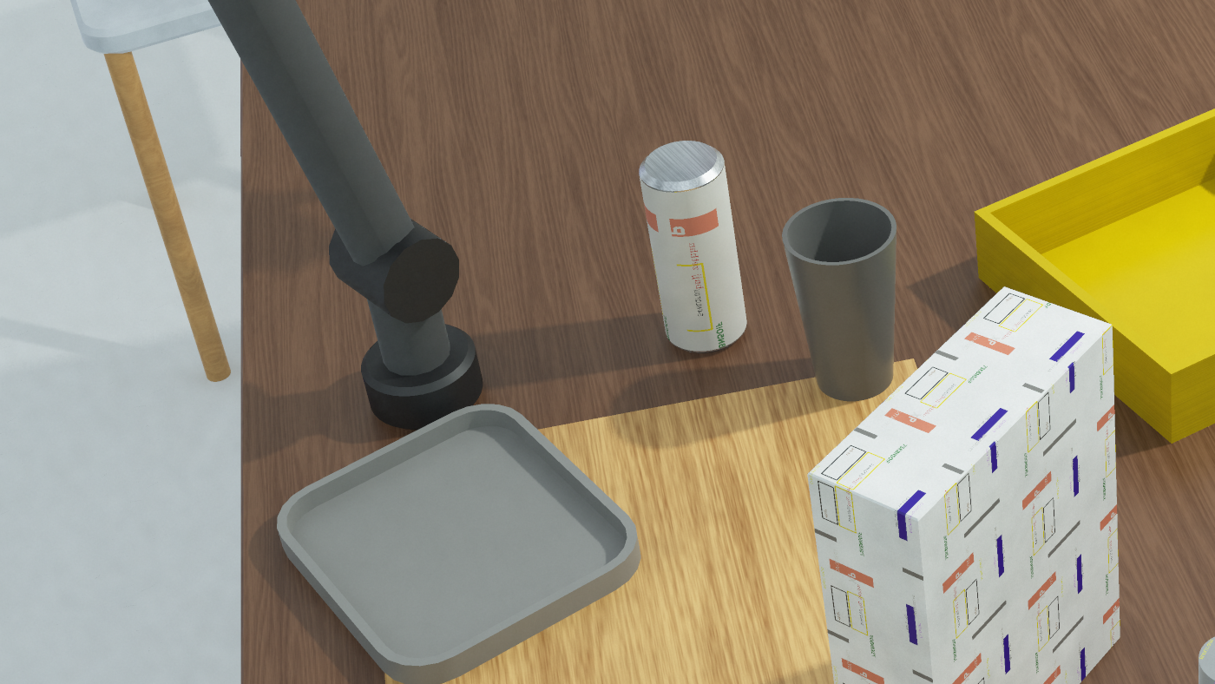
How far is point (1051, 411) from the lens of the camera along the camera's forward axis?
1.15m

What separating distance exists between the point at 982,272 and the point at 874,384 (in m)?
0.13

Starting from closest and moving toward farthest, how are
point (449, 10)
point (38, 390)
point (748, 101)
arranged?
point (748, 101) → point (449, 10) → point (38, 390)

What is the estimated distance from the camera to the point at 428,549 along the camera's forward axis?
1.44m

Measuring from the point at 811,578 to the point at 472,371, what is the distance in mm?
280

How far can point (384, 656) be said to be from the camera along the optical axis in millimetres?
1354

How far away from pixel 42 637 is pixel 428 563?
3.656ft

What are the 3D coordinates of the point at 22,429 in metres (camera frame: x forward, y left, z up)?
(2.708, 0.656, -0.098)

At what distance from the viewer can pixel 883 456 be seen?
112.2cm

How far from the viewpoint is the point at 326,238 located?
1722 millimetres

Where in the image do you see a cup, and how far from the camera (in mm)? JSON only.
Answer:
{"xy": [845, 292], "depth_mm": 1432}

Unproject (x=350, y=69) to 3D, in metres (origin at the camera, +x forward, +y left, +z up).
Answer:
(1.903, 0.203, 0.214)

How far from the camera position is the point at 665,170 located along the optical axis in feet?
4.87

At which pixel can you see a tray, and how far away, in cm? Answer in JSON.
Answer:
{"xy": [457, 542], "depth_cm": 144.0}

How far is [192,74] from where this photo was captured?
3.28 m

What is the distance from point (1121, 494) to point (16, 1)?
2494 mm

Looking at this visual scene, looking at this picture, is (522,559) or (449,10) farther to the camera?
(449,10)

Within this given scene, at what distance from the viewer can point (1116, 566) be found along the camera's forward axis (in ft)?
4.17
